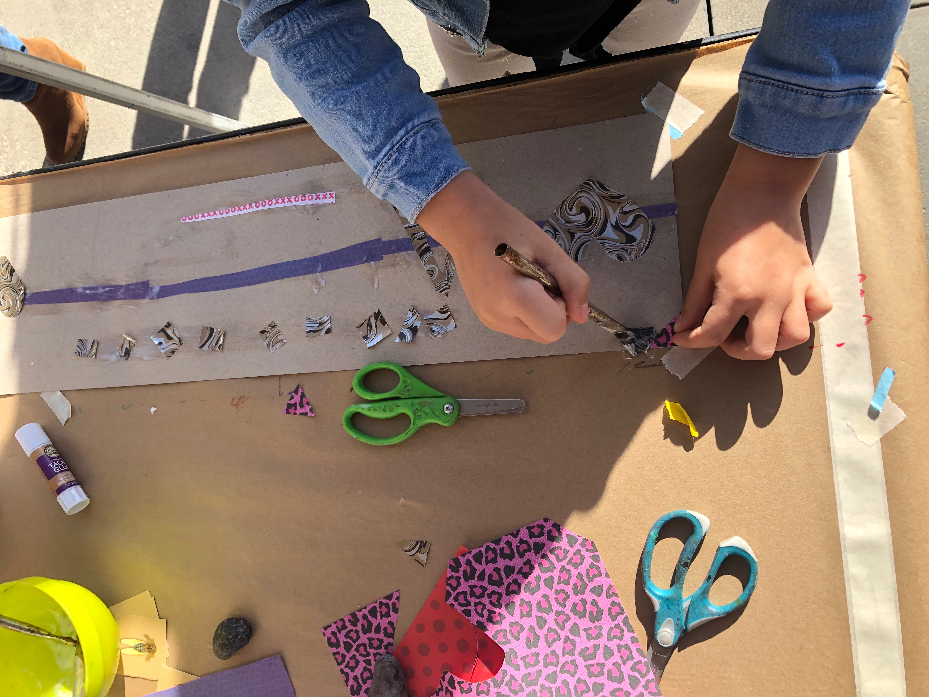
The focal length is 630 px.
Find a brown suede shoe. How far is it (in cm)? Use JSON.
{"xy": [59, 108], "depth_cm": 80.7}
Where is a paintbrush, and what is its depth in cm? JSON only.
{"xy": [595, 313], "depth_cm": 41.1}
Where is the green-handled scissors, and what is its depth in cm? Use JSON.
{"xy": [416, 405], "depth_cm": 47.1}
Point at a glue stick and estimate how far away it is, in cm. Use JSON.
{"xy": [53, 468], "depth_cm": 52.1}
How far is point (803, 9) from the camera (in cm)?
34.5
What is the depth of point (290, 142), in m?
0.523
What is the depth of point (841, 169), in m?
0.426
